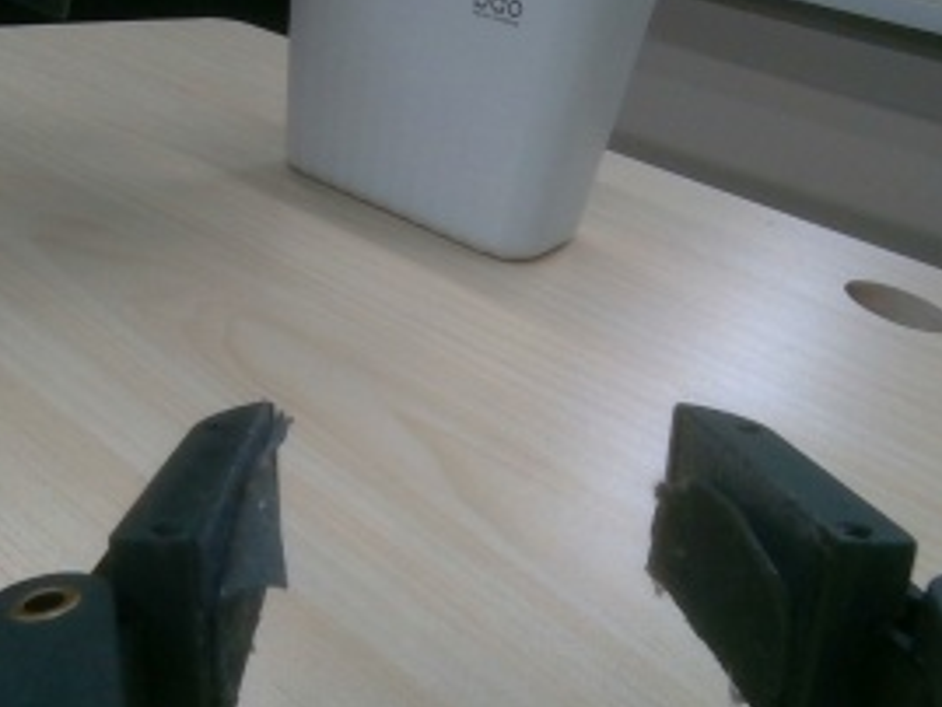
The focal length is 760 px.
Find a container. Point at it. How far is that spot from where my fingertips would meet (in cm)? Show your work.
Where the fingertips would meet: at (462, 449), depth ~ 11.2 cm
Container: at (467, 106), depth ~ 29.6 cm
Ahead = object depth - fingertip depth = 29.6 - 11.2 = 18.4 cm
Right of the fingertips ~ 1.7 cm
Down from the fingertips ~ -12.3 cm
Total distance = sqrt(ahead**2 + right**2 + down**2) = sqrt(18.4**2 + 1.7**2 + (-12.3)**2) = 22.2 cm
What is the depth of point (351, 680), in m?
0.154
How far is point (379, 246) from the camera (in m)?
0.315
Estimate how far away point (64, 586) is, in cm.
6.6
